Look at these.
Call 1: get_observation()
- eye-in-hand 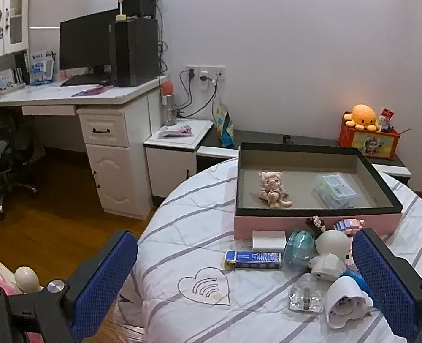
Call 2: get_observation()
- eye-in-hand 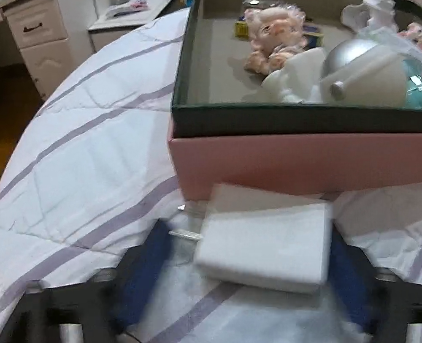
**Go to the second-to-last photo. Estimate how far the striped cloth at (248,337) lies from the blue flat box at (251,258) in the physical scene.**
About 0.12 m.

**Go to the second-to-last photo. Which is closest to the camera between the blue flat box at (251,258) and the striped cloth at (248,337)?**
The striped cloth.

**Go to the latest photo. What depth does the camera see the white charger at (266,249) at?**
About 0.09 m.

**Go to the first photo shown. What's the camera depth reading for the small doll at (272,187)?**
About 0.44 m.

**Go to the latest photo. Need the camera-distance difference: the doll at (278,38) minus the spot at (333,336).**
About 0.06 m.

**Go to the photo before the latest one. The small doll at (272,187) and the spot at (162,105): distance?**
About 1.23 m.

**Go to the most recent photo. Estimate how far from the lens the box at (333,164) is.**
About 0.11 m.

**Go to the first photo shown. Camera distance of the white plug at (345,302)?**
About 0.24 m.

